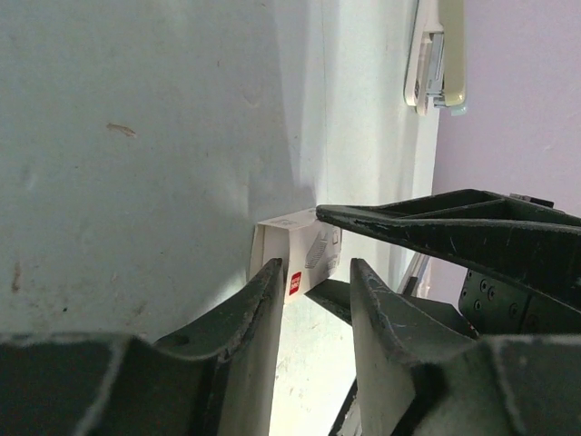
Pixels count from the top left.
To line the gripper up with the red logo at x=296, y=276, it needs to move 0.3 inches left.
